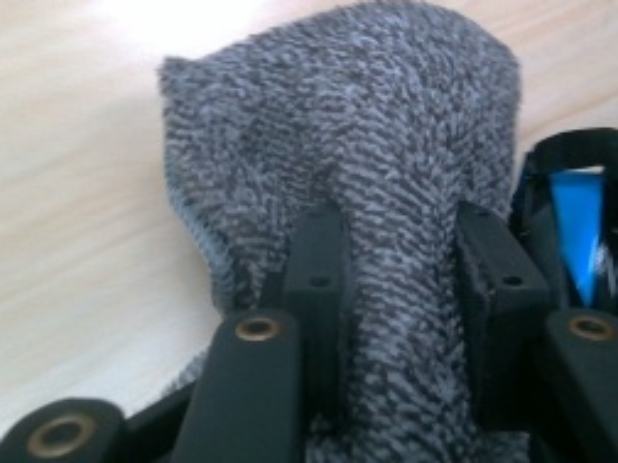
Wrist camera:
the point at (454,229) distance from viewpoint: 0.084 metres.
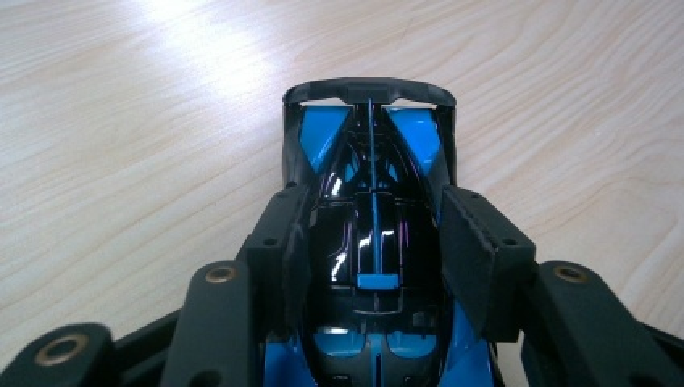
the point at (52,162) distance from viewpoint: 0.157 metres.
